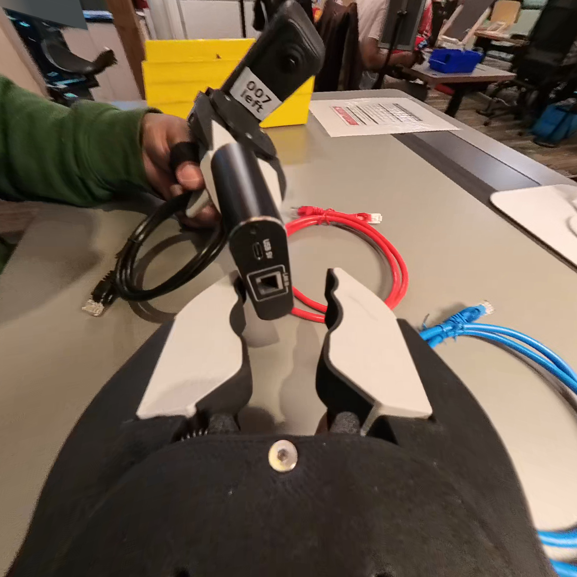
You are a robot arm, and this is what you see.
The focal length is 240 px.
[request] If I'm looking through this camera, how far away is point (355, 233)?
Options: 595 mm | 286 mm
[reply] 286 mm
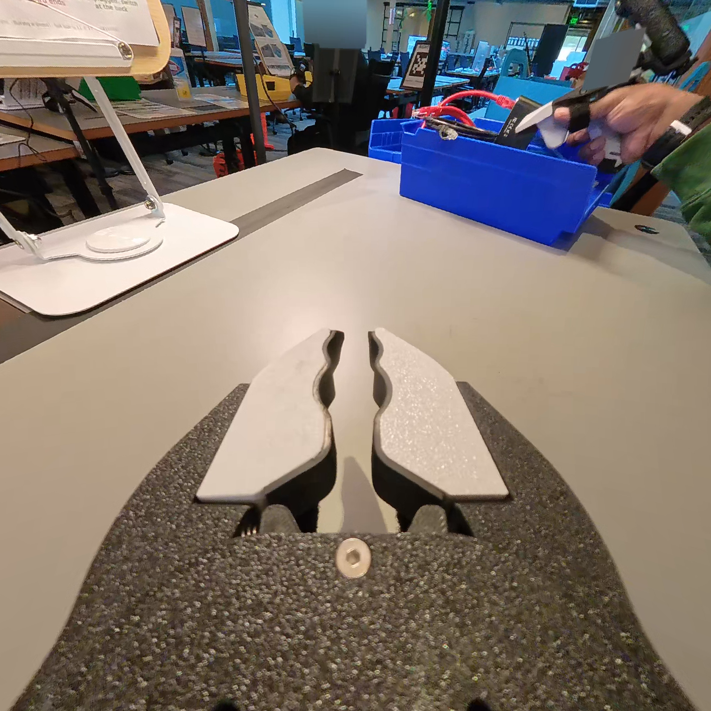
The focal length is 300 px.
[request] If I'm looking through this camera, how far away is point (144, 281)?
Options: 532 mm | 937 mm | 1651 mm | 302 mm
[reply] 302 mm
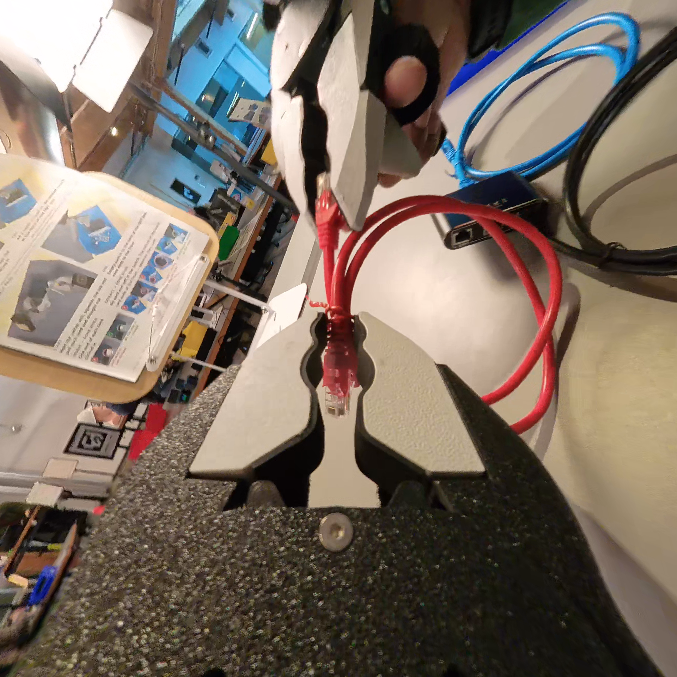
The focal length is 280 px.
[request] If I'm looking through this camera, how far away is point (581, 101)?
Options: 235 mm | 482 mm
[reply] 235 mm
